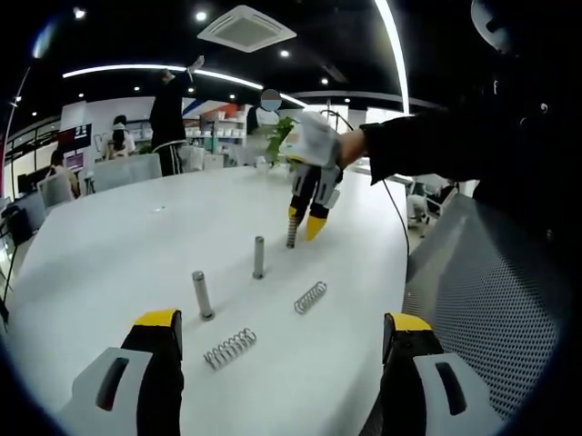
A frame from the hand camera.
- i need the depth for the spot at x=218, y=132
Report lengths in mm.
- 3870 mm.
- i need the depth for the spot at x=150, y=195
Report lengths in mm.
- 580 mm.
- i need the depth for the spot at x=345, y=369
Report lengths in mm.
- 135 mm.
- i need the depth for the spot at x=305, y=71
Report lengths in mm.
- 3278 mm.
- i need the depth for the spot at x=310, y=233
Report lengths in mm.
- 317 mm.
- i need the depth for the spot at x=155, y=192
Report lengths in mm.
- 631 mm.
